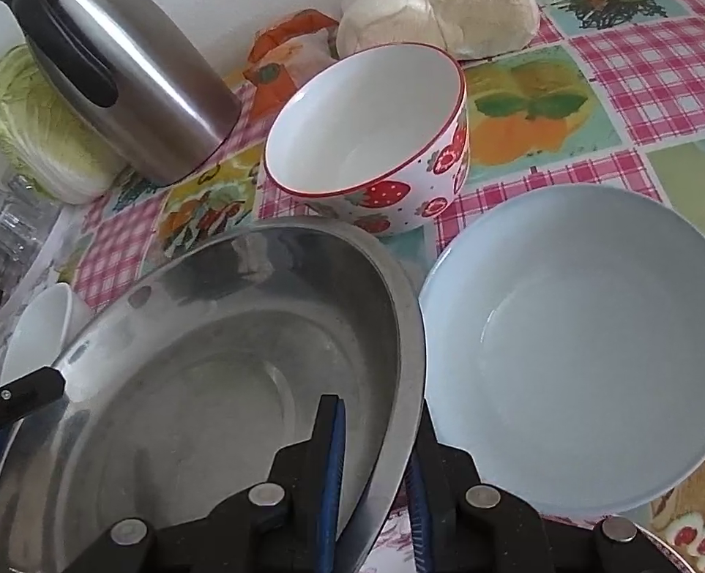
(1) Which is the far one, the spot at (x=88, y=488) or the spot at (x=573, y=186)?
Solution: The spot at (x=88, y=488)
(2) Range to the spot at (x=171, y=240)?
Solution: ~35.1 cm
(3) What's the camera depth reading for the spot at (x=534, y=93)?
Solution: ~25.2 cm
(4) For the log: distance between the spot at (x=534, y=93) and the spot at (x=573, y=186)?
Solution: ~13.8 cm
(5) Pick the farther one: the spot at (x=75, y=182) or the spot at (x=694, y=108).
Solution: The spot at (x=75, y=182)
